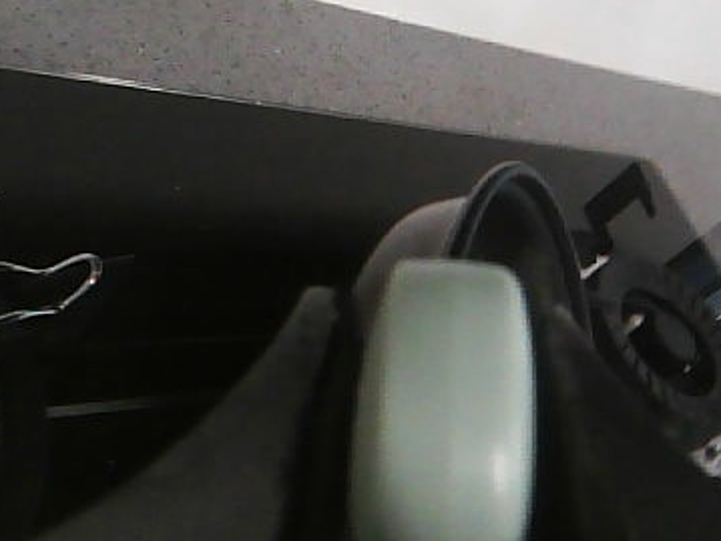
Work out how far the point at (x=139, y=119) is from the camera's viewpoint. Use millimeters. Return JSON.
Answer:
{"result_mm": 471}
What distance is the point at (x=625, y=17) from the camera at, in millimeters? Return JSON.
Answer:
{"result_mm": 729}
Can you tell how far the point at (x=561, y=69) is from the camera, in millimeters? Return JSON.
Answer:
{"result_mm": 751}
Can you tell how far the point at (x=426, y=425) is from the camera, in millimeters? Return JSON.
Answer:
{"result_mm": 92}
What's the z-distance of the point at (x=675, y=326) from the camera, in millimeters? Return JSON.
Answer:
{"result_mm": 562}
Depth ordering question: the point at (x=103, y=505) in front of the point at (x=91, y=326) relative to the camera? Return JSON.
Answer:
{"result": true}
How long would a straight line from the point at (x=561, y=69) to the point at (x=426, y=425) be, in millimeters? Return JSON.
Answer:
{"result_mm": 697}
